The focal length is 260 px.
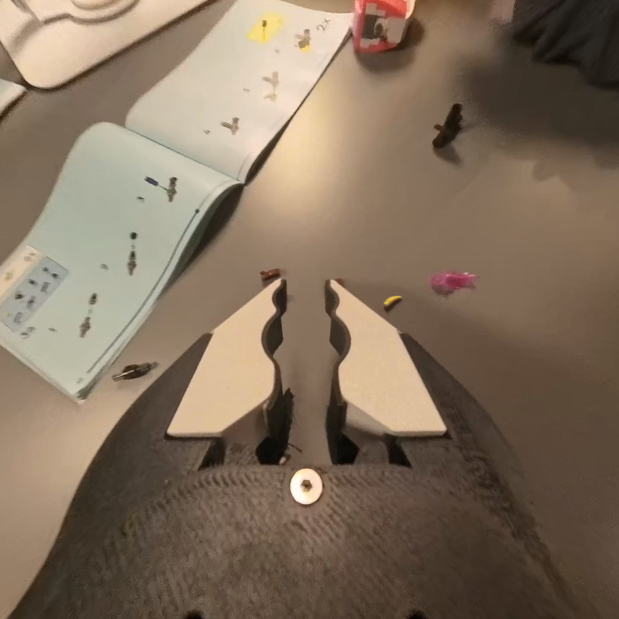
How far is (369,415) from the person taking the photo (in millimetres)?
67

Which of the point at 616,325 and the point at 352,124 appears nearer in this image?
the point at 616,325

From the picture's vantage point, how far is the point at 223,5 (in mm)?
262

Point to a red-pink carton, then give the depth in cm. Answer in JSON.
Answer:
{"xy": [382, 27], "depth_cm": 21.6}

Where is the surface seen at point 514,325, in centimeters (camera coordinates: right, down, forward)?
(13.3, 1.1, 16.9)

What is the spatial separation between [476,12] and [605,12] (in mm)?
102

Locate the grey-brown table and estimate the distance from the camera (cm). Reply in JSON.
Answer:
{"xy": [352, 201], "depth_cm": 19.8}

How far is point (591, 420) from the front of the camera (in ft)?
0.500

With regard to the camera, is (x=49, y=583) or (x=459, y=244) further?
(x=459, y=244)

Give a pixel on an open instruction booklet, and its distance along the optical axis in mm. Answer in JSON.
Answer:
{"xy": [133, 242], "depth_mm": 192}

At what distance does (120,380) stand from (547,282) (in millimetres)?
293

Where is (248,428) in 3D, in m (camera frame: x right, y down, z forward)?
(-0.015, 0.030, 0.066)

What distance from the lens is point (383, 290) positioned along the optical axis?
0.180 metres

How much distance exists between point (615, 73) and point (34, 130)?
1.583ft

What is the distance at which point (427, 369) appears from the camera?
0.265 feet

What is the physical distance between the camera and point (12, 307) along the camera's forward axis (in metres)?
0.190

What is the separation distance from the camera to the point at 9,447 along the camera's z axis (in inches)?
6.54

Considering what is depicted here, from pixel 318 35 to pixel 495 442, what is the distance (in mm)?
340

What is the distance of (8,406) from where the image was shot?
6.81 inches

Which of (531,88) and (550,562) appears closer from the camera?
(550,562)
